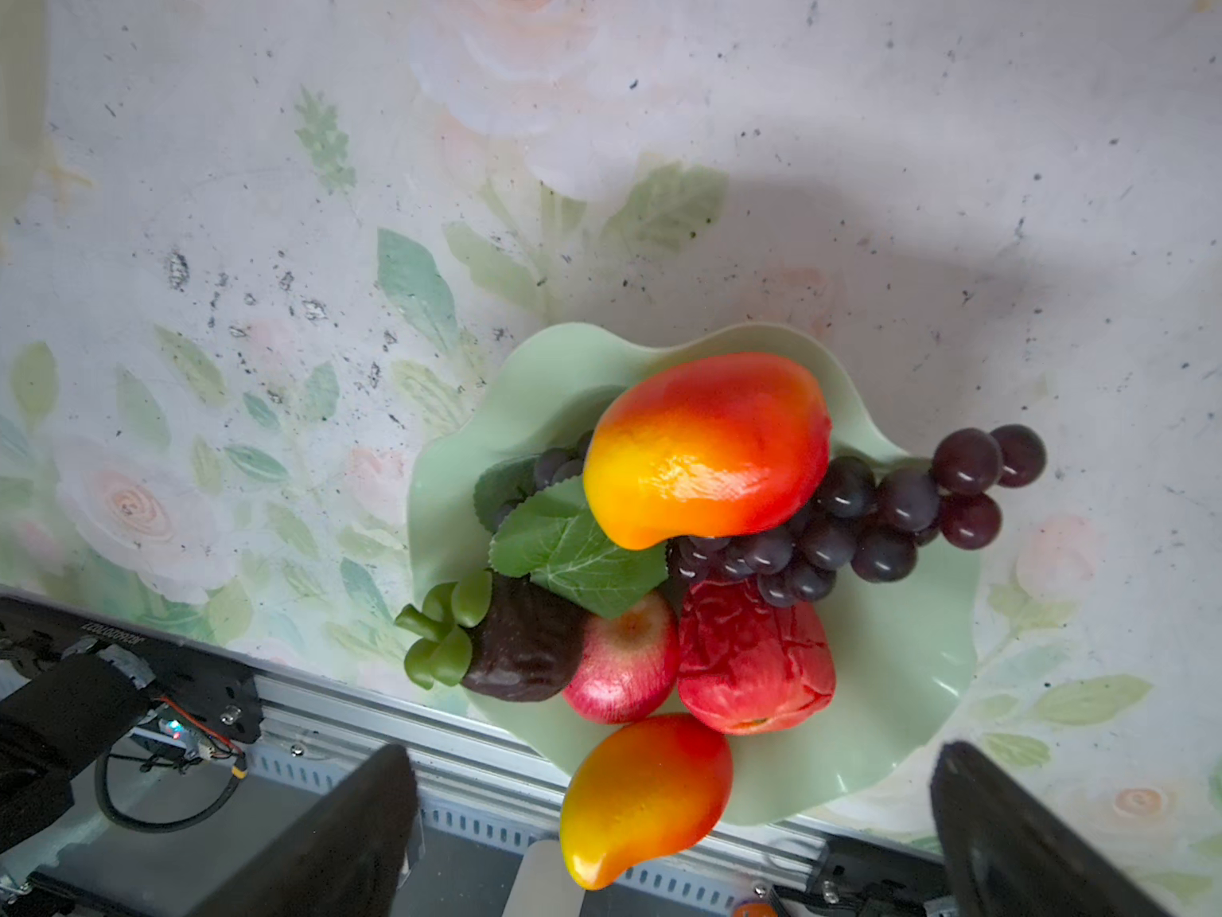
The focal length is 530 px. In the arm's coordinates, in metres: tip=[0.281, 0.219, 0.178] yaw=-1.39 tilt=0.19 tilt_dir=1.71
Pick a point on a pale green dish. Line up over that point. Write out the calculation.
Pale green dish: at (898, 630)
Where the gripper would land: (713, 538)
Offset right in the image: about 0.072 m
Offset up in the image: about -0.064 m
Image right, in the arm's axes = (cos(yaw), sin(yaw)) = (cos(-1.39), sin(-1.39)) = (0.180, -0.984)
Image up, in the arm's axes = (-sin(yaw), cos(yaw)) = (0.984, 0.180)
Move = offset right * image right + offset up * image up = 0.072 * (0.180, -0.984) + (-0.064) * (0.984, 0.180) = (-0.050, -0.082) m
Goal = tip + move = (0.281, 0.219) + (-0.050, -0.082) = (0.231, 0.137) m
Distance to move = sqrt((-0.050)^2 + (-0.082)^2) = 0.096 m
Lined up to begin with (within 0.02 m)? 0.096 >= 0.02, so no
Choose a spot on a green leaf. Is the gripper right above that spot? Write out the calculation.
Green leaf: at (554, 547)
Where the gripper would land: (713, 538)
Offset right in the image: about -0.061 m
Offset up in the image: about -0.024 m
Image right, in the arm's axes = (cos(yaw), sin(yaw)) = (cos(-1.39), sin(-1.39)) = (0.180, -0.984)
Image up, in the arm's axes = (-sin(yaw), cos(yaw)) = (0.984, 0.180)
Move = offset right * image right + offset up * image up = -0.061 * (0.180, -0.984) + (-0.024) * (0.984, 0.180) = (-0.035, 0.056) m
Goal = tip + move = (0.281, 0.219) + (-0.035, 0.056) = (0.246, 0.275) m
Distance to move = sqrt((-0.035)^2 + 0.056^2) = 0.066 m
Lined up (within 0.02 m)? 0.066 >= 0.02, so no
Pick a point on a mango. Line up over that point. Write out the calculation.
Mango: at (707, 450)
Where the gripper would land: (713, 538)
Offset right in the image: about -0.003 m
Offset up in the image: about 0.028 m
Image right, in the arm's axes = (cos(yaw), sin(yaw)) = (cos(-1.39), sin(-1.39)) = (0.180, -0.984)
Image up, in the arm's axes = (-sin(yaw), cos(yaw)) = (0.984, 0.180)
Move = offset right * image right + offset up * image up = -0.003 * (0.180, -0.984) + 0.028 * (0.984, 0.180) = (0.027, 0.008) m
Goal = tip + move = (0.281, 0.219) + (0.027, 0.008) = (0.308, 0.227) m
Distance to move = sqrt(0.027^2 + 0.008^2) = 0.028 m
Lined up to begin with (within 0.02 m)? 0.028 >= 0.02, so no
